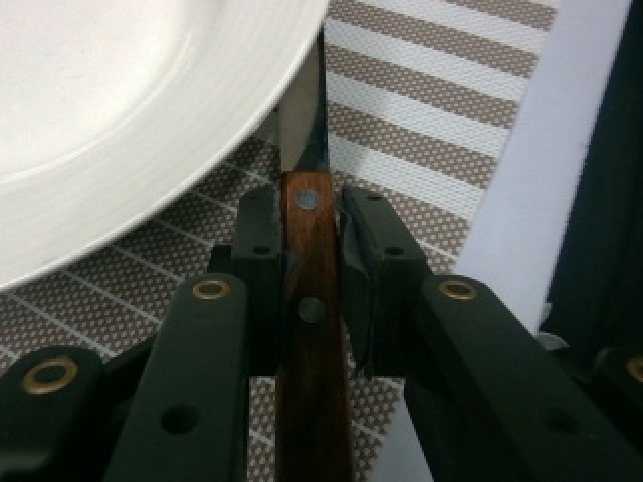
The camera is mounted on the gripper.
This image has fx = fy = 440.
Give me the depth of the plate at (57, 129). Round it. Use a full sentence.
The distance between the lens and the plate at (57, 129) is 5 inches.
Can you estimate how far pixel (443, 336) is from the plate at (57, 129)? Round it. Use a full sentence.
A string stretched from the plate at (57, 129) to pixel (443, 336) would measure 5 inches.
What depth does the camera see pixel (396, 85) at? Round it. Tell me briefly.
Looking through the camera, pixel (396, 85) is about 6 inches away.
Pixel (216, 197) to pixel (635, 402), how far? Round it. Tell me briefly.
The distance of pixel (216, 197) from pixel (635, 402) is about 4 inches.
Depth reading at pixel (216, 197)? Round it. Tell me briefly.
The image puts pixel (216, 197) at a depth of 5 inches.
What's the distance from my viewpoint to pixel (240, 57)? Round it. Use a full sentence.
The estimated depth of pixel (240, 57) from the camera is 4 inches.
